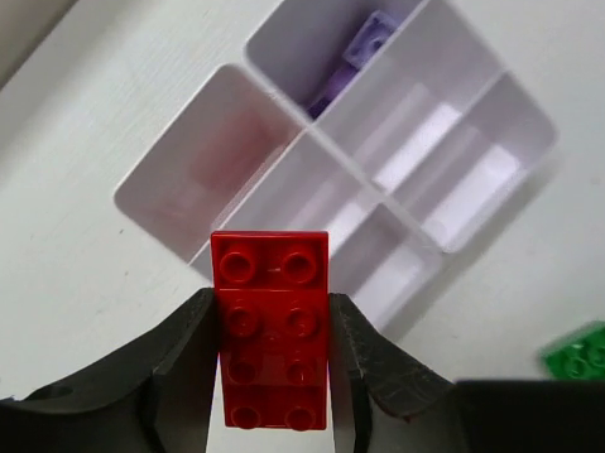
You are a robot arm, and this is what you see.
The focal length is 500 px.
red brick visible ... Yes
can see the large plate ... No
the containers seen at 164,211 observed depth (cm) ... 29
